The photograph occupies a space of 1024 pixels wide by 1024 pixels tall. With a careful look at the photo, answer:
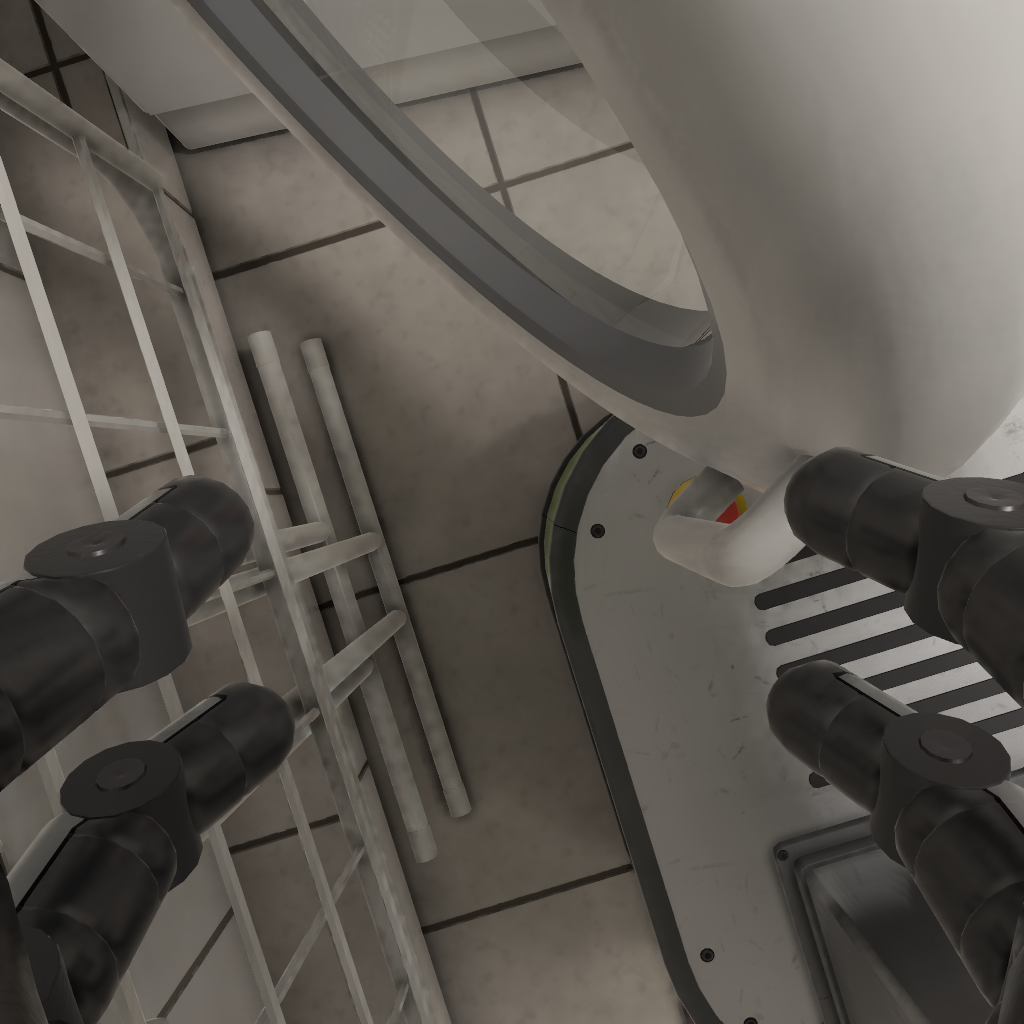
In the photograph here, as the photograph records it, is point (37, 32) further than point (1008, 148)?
Yes

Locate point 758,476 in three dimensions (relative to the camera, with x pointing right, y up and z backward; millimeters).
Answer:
(74, 11, -258)

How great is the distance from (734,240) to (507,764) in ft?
2.21

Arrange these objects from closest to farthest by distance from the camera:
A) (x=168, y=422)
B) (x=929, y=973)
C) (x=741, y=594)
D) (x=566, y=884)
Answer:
(x=168, y=422) → (x=929, y=973) → (x=741, y=594) → (x=566, y=884)

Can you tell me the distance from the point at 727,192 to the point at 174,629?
98 mm

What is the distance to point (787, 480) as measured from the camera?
0.20 m

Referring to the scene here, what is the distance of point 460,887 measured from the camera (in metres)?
0.76

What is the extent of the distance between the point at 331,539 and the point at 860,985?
0.45 meters

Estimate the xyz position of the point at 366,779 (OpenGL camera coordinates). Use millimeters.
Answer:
(-124, -229, -730)

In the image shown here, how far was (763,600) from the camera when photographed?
19.61 inches

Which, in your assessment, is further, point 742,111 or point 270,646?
point 270,646

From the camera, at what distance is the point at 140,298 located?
64.4 centimetres

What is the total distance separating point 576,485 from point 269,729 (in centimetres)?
37.5

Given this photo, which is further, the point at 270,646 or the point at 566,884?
the point at 566,884

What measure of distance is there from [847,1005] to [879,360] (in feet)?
1.54

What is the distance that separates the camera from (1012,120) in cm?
10.5

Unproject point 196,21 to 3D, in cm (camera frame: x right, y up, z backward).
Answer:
(-13.6, 21.1, -36.8)

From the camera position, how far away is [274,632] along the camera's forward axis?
65.2 cm

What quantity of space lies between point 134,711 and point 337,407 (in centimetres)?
28.9

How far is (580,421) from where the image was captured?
74.6 centimetres

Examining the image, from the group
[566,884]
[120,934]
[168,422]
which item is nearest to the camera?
[120,934]

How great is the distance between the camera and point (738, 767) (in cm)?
50.2

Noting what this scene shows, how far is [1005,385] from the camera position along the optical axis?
151 mm
